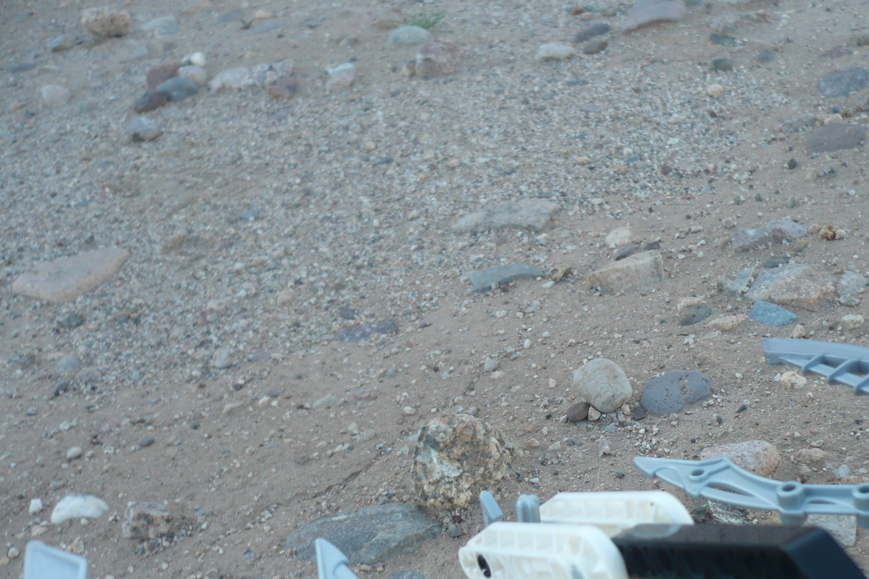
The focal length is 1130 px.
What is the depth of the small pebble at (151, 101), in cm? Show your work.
Edge pixels: (134, 108), (167, 94)
Actual size ≈ 2.0 cm
Size in the image = sqrt((167 - 134)^2 + (108 - 94)^2) = 36 px
Distance from the camera = focal length * actual size / size in the image = 1130 * 2.0 / 36 = 62.8 cm
